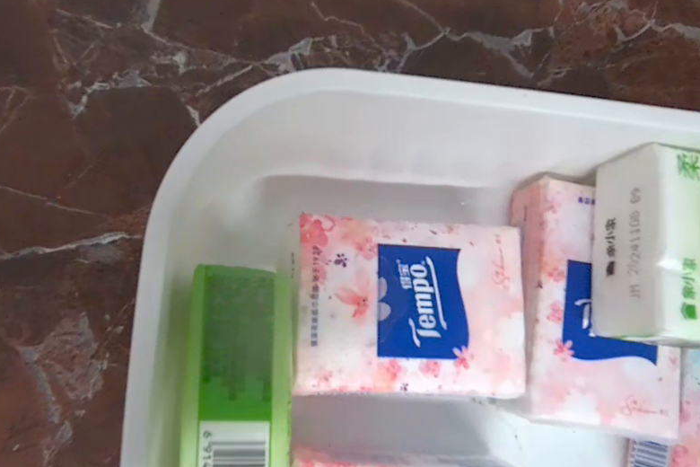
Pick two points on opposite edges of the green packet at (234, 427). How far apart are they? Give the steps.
Actual span ≈ 2.7 cm
Opposite edges: (181, 426), (288, 429)
Apparent span = √((288 − 181)² + (429 − 426)²) = 107 px
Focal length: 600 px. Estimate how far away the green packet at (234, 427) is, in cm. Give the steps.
Depth = focal length × actual span ÷ apparent span = 600 × 2.7 ÷ 107 = 15.1 cm
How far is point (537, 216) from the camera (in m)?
0.204
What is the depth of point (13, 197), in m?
0.207
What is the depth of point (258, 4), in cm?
22.7
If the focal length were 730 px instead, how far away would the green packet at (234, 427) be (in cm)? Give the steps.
Depth = focal length × actual span ÷ apparent span = 730 × 2.7 ÷ 107 = 18.4 cm
